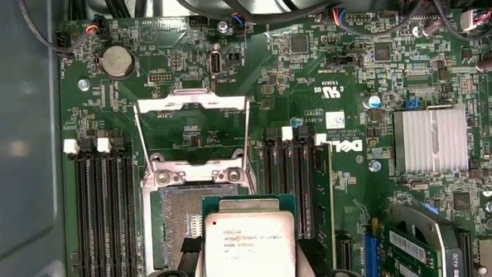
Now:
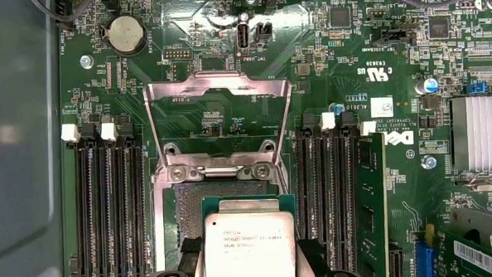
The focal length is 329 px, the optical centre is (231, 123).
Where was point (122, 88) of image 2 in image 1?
[114, 107]
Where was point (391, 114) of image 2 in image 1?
[343, 126]
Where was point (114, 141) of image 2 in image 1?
[108, 153]
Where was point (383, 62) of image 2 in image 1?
[335, 82]
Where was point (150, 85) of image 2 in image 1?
[138, 100]
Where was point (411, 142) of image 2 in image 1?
[360, 149]
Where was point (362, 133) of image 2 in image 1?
[315, 143]
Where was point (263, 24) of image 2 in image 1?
[233, 52]
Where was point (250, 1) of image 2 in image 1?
[222, 31]
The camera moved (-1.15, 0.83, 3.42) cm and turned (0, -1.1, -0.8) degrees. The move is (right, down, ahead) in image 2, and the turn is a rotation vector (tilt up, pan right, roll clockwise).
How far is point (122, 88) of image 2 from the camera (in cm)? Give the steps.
In image 1: (114, 107)
Lens distortion: small
With the camera's turn undone = (114, 107) rotated by (0, 1.1, 0.8) degrees = (121, 106)
Shift in y = 106 − 88 = 18 px
Pixels from centre = 106 − 123 = -17 px
Depth = (focal length × move down − pixels from centre × move ahead) ÷ shift = (329 × 0.83 − (-17) × 3.42) ÷ 18 = (273.07 − (-58.14)) ÷ 18 = 331.21 ÷ 18 = 18.4 cm
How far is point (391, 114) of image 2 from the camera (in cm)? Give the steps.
In image 1: (343, 126)
Lens distortion: small
With the camera's turn undone = (343, 126) rotated by (0, 1.1, 0.8) degrees = (350, 128)
Shift in x = 350 − 391 = -41 px
Pixels from centre = 350 − 231 = 119 px
Depth = (focal length × move right − pixels from centre × move ahead) ÷ shift = (329 × (-1.15) − 119 × 3.42) ÷ (-41) = (-378.35 − 406.98) ÷ (-41) = -785.33 ÷ (-41) = 19.2 cm
